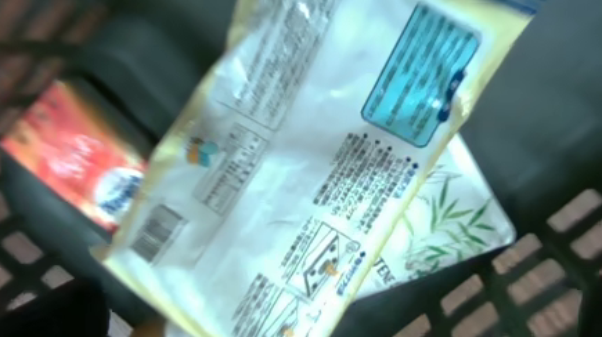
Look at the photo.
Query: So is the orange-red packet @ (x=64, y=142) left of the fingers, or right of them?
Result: left
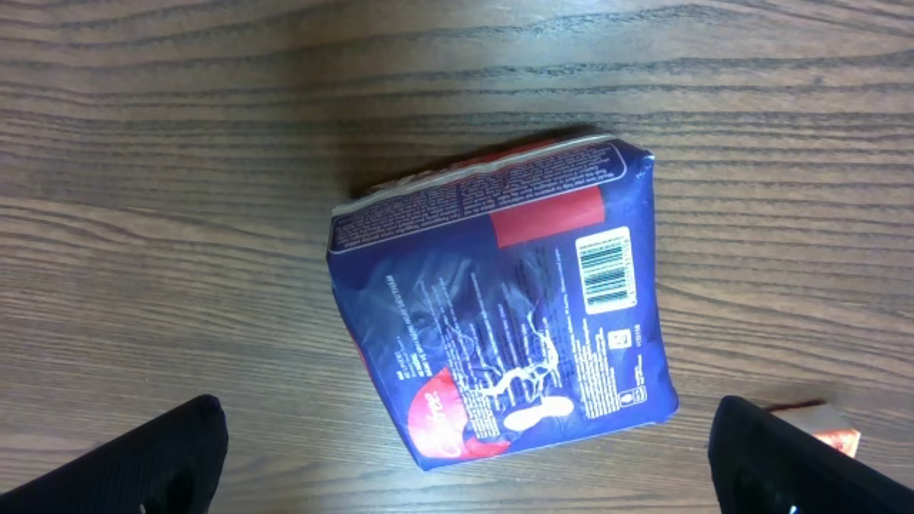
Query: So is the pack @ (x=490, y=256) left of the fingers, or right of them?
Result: right
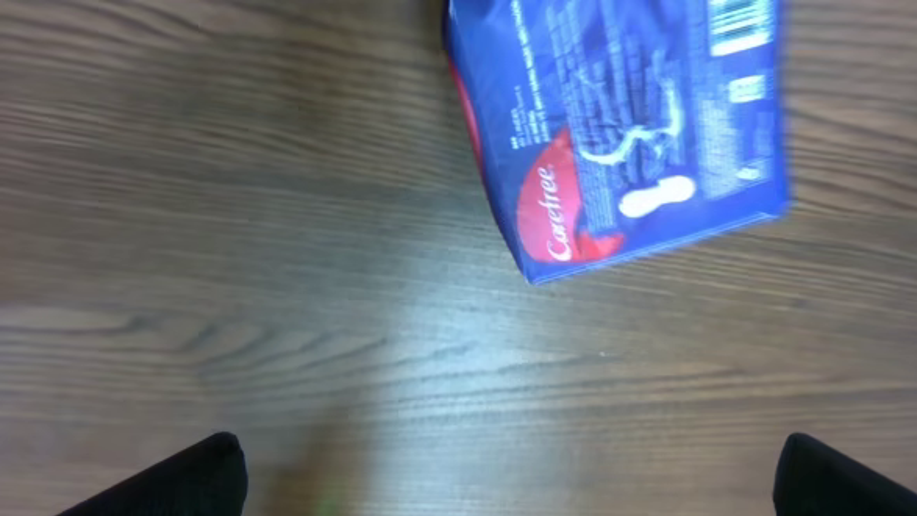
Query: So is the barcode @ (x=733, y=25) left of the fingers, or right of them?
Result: right
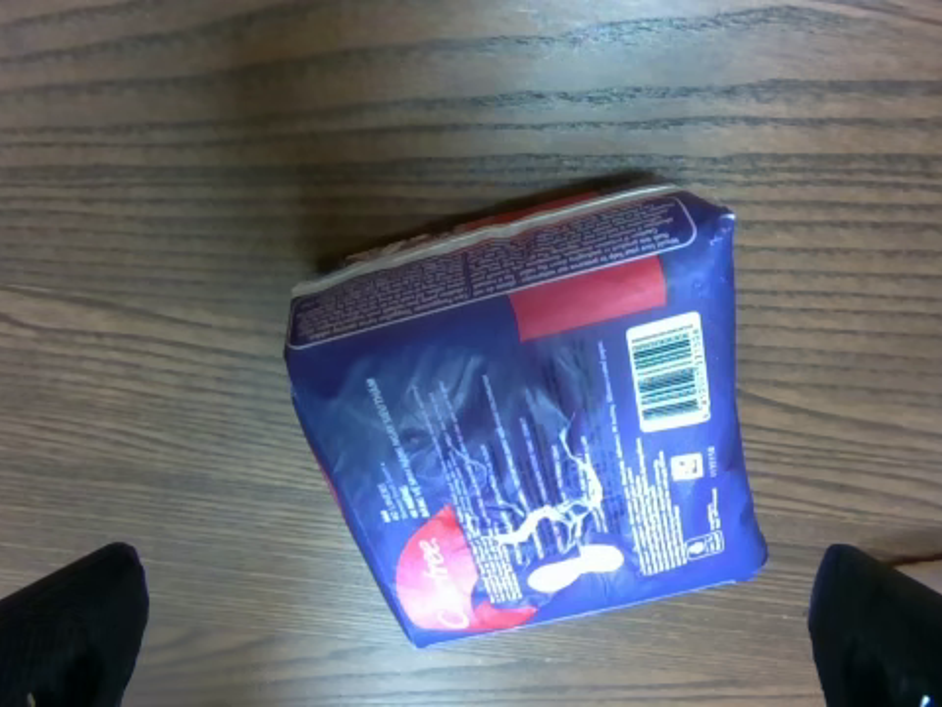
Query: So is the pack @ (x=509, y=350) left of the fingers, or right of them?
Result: right
